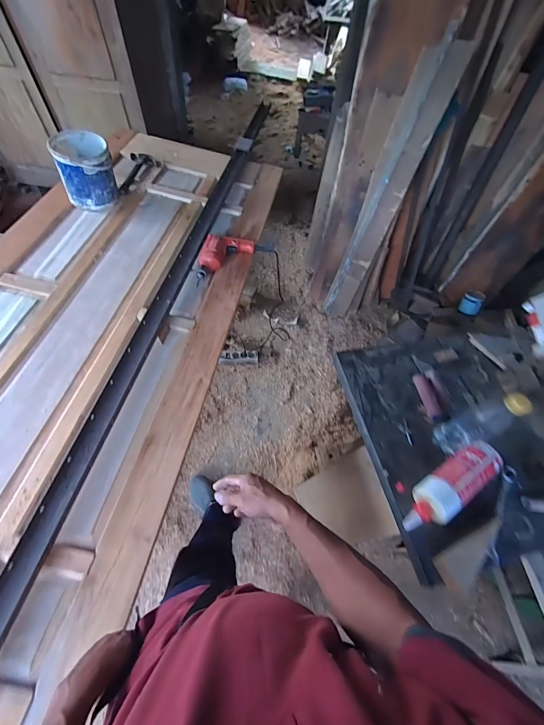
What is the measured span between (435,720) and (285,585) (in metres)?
1.191

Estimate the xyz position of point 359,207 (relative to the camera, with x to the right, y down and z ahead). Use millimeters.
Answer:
(451, -801, 1604)

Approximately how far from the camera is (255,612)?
1.147 feet

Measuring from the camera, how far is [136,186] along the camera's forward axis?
1287mm

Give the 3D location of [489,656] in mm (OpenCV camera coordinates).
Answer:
(832, 1122, 1185)

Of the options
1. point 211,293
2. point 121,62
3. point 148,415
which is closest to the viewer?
point 148,415

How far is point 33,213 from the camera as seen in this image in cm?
112.6

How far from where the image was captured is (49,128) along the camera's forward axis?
5.570 feet

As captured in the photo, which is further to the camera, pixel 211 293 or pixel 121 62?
pixel 121 62

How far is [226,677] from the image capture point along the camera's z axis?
0.256 m

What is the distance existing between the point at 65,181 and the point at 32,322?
0.559 meters

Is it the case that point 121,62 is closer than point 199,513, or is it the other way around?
point 199,513

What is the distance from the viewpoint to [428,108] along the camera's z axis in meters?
1.375

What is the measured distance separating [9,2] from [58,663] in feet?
7.566

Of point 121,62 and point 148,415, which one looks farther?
point 121,62

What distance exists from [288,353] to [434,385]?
109.8 centimetres

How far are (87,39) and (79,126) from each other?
0.416 m

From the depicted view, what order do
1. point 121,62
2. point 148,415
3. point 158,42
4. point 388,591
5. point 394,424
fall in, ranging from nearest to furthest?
1. point 388,591
2. point 394,424
3. point 148,415
4. point 121,62
5. point 158,42

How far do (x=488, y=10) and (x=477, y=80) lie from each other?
236 mm

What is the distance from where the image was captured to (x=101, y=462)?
70.9cm

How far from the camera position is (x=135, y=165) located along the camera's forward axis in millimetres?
1343

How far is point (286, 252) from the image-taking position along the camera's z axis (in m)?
2.141

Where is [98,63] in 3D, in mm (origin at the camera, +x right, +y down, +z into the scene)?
(-815, -1409, 1460)
